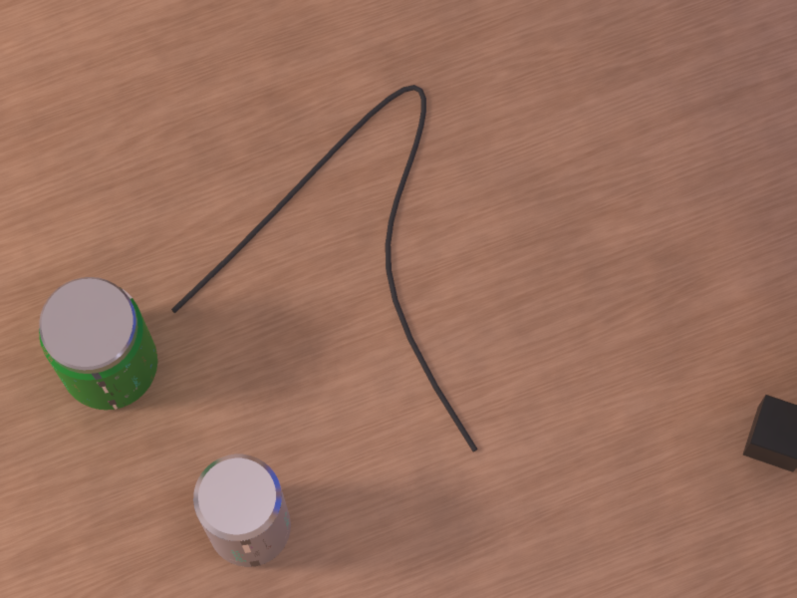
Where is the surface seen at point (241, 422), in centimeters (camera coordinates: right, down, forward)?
(-12.7, 10.0, 170.4)

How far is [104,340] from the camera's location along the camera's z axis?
160.0cm

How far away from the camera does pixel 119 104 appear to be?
178.7cm

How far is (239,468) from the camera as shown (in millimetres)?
1568

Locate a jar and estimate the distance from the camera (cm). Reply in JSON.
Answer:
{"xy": [98, 343], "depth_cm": 159.9}

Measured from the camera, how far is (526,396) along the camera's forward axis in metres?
1.708

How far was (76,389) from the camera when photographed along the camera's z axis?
5.419 feet

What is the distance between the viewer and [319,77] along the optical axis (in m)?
1.792

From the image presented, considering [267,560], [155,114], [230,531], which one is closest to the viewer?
[230,531]

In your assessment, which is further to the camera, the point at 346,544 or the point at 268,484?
the point at 346,544

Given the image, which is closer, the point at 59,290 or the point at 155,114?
the point at 59,290

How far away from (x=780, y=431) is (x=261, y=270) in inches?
17.44

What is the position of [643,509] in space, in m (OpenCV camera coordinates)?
(0.196, 0.169, 1.680)

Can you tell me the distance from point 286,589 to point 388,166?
0.366 meters

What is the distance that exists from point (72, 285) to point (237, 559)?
0.816 ft

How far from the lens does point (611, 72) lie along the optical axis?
70.50 inches

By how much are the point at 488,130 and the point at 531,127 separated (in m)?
0.036

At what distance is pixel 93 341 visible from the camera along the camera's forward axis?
5.249 ft
